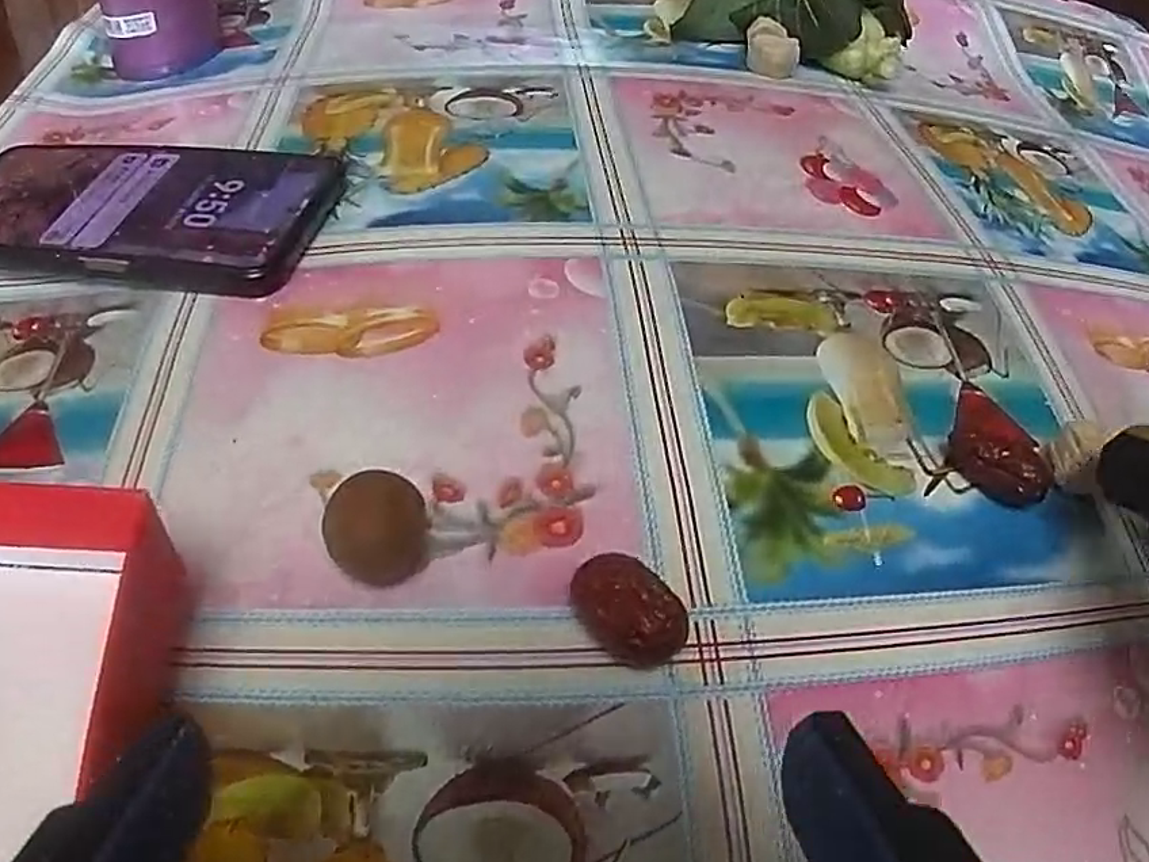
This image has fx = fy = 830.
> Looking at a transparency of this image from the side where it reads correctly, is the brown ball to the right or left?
left
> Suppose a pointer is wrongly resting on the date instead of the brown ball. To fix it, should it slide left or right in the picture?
left
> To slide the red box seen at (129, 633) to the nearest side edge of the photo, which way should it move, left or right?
left
